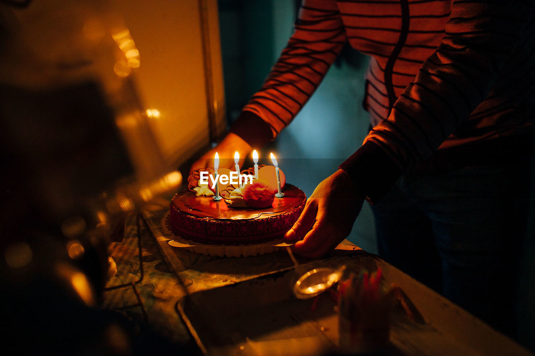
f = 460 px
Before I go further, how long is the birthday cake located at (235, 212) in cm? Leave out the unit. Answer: 22.5
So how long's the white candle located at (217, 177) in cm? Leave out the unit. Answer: 9.1
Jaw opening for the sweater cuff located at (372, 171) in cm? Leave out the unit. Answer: 7.5
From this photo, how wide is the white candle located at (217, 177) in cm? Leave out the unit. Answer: 0.7
